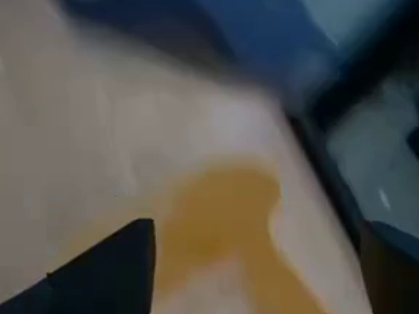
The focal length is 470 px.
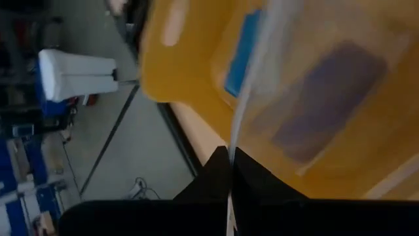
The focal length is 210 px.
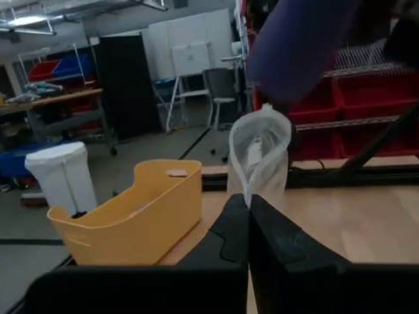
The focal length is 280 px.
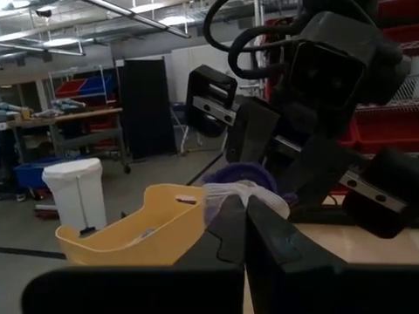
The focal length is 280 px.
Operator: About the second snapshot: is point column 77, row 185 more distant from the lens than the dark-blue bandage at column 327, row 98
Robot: Yes.
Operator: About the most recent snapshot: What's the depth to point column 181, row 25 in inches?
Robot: About 201.2 inches.
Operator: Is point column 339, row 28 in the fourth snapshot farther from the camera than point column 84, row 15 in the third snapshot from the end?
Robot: No.
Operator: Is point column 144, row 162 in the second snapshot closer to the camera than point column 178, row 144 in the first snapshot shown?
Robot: No.
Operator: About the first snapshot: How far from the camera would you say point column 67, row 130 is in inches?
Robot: About 16.4 inches.
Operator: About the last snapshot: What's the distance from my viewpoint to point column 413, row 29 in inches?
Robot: About 61.2 inches.
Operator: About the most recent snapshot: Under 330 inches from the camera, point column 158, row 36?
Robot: Yes.
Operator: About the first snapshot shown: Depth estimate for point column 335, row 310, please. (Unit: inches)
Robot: About 17.1 inches.
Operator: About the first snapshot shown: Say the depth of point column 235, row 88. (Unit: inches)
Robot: About 21.8 inches.
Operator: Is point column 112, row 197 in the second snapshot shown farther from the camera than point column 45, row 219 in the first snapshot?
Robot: Yes.
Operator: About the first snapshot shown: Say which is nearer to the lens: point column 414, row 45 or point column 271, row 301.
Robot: Point column 271, row 301.
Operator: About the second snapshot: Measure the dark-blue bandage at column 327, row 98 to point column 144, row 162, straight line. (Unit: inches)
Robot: About 83.5 inches.
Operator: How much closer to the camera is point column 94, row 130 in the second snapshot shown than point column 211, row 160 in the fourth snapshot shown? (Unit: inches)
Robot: 55.2 inches.
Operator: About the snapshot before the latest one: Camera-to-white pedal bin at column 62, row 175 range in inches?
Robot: About 89.9 inches.
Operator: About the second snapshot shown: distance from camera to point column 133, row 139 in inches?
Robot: About 88.3 inches.
